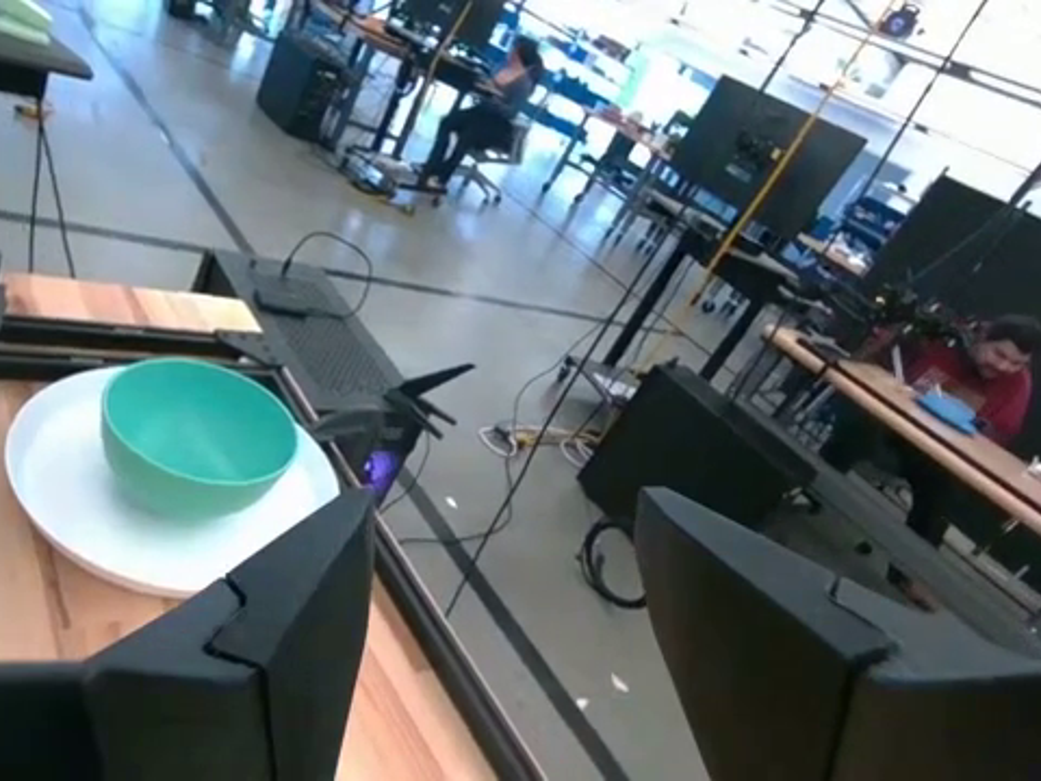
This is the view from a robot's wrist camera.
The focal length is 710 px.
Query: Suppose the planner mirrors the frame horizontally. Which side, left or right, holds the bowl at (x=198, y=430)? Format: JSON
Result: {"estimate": "right"}
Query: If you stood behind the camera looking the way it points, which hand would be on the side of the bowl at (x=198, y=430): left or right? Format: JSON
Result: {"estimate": "left"}
